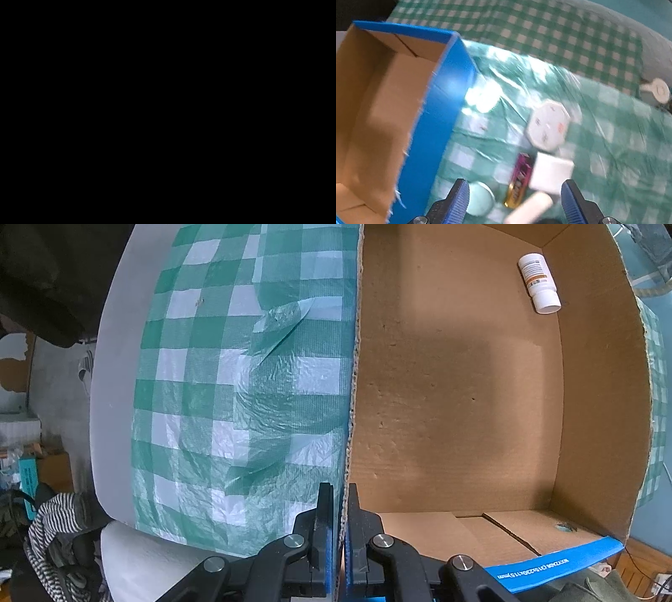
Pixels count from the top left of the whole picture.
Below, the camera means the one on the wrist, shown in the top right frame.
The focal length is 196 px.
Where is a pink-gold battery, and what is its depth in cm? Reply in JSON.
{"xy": [521, 180], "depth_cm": 26.7}
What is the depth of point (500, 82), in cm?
29.2
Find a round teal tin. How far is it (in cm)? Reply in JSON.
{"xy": [478, 199], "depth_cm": 21.5}
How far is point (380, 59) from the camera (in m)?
0.306
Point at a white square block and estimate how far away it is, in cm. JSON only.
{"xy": [550, 172], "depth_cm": 25.1}
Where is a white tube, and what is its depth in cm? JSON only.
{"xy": [527, 213], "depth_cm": 23.7}
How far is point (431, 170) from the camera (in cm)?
25.3
